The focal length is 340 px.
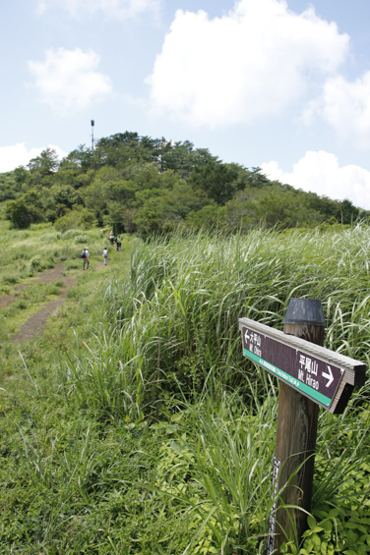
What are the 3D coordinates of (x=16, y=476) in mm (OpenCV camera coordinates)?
(-1187, 1405, 2362)

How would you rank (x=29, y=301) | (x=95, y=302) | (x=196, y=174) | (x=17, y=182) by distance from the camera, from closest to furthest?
(x=95, y=302), (x=29, y=301), (x=196, y=174), (x=17, y=182)

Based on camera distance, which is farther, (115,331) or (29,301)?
(29,301)

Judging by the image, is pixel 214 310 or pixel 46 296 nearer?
pixel 214 310

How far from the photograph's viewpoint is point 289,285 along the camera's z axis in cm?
308

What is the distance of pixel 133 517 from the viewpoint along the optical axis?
189 centimetres

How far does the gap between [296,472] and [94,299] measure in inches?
296

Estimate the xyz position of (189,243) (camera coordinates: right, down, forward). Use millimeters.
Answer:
(59, -455, 4463)

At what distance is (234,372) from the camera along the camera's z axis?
9.05ft

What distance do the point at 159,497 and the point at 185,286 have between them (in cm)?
181

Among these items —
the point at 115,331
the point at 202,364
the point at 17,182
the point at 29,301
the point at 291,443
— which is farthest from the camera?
the point at 17,182

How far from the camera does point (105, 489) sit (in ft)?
7.04

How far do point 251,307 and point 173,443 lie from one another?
118cm

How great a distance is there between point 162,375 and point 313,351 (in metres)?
2.06

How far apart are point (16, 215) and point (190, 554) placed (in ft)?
150

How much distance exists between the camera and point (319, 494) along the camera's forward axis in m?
1.61

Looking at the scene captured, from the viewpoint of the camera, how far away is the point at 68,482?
6.89ft

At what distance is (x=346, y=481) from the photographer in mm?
1682

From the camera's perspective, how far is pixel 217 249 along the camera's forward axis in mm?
3807

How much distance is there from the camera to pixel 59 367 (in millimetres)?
3330

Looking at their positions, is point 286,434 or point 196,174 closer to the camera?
point 286,434

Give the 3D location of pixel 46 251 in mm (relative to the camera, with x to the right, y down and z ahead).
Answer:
(-9110, -1686, 22313)

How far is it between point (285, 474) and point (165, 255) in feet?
10.4
